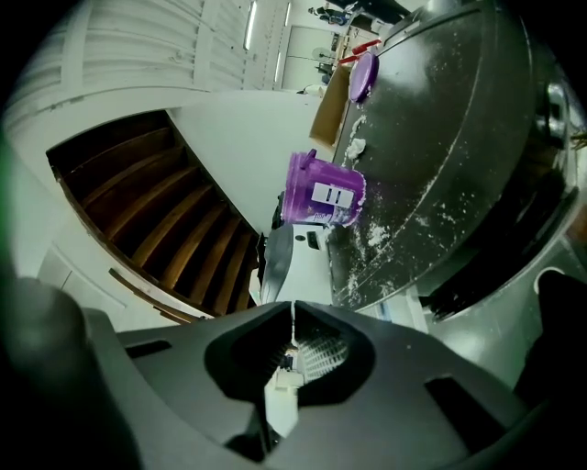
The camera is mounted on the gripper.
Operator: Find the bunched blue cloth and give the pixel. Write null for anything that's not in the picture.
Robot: null
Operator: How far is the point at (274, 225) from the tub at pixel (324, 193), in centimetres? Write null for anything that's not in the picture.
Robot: 99.7
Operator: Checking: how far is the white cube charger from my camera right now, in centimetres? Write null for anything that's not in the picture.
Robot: null
